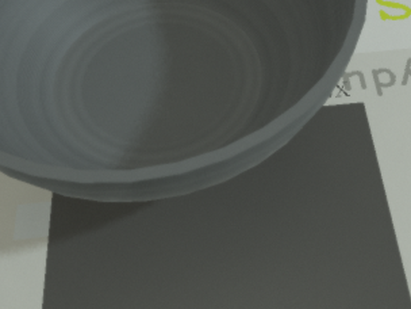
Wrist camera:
The spot at pixel (123, 252) and the bowl at (134, 22) are 8.0 centimetres apart.
The distance between the camera and the spot at pixel (263, 205) comes out to 19.2 centimetres.
A string stretched from the spot at pixel (263, 205) to the spot at pixel (166, 146) would measure 3.2 centimetres.
